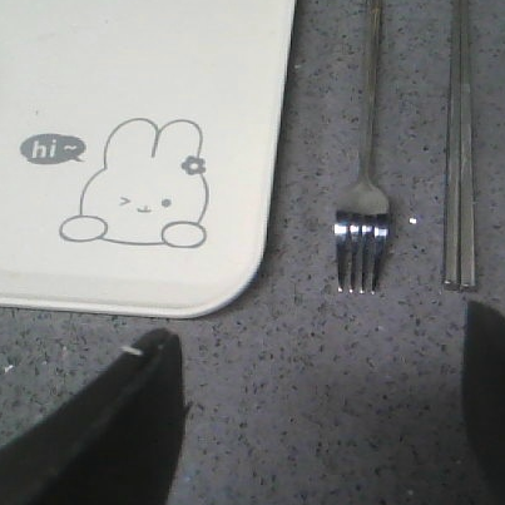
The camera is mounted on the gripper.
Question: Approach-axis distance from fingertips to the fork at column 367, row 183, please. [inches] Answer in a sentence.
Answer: For the fingertips to be even with the fork at column 367, row 183, the arm must advance 7.1 inches.

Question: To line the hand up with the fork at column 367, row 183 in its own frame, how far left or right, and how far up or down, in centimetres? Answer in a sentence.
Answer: The alignment correction needed for the fork at column 367, row 183 in the tool frame is 2.1 centimetres to the right and 2.5 centimetres down.

